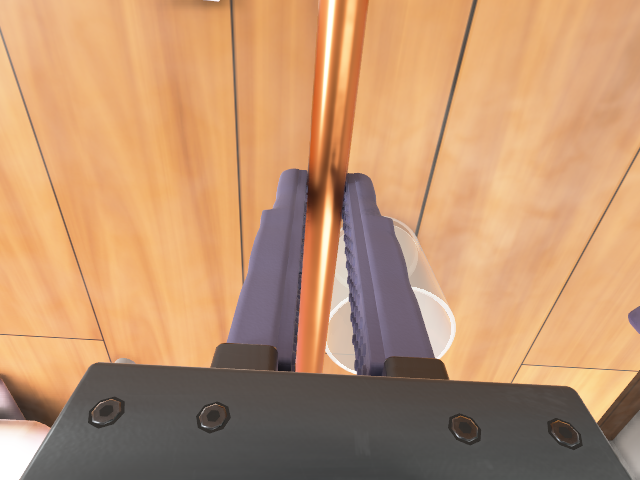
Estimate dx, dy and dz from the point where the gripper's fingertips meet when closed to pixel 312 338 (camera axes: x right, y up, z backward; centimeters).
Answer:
(-0.6, -7.2, -2.8)

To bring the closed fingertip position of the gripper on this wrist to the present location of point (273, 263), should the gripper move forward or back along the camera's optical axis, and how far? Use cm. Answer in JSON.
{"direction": "back", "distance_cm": 6.3}

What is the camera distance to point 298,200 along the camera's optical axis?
0.14m

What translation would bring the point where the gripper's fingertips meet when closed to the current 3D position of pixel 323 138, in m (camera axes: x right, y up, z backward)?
(-0.001, 0.015, 0.027)

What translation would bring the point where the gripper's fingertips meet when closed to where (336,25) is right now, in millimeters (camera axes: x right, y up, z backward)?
(3, 45, 47)

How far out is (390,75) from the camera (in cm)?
24.3

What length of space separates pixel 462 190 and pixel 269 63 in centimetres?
16.3

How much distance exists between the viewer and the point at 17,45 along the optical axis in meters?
0.23

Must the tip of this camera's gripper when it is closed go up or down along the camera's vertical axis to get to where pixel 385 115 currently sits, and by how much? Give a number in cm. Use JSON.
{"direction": "up", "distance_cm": 6.1}

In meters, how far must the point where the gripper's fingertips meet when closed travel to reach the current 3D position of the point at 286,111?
0.11

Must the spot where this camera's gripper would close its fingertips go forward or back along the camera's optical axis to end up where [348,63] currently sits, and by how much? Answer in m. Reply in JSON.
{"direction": "back", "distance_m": 0.041}

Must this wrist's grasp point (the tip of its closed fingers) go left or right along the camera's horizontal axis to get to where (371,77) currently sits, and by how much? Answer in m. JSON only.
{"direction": "right", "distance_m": 0.030}

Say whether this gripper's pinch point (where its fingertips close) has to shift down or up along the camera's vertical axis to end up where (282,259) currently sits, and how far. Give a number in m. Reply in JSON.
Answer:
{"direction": "down", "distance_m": 0.028}

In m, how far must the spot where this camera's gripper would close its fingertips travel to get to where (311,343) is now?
0.08

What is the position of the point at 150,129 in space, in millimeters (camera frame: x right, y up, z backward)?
(-116, 76, -263)

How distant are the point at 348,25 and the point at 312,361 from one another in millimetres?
157

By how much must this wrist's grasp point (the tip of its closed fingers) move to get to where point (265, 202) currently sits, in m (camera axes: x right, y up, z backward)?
(-0.044, 0.006, -0.126)

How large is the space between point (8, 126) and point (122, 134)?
7.7cm

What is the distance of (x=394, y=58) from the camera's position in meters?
0.24

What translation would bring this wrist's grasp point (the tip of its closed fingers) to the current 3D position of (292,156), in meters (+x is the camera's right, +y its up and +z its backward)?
(-0.022, 0.037, -0.106)
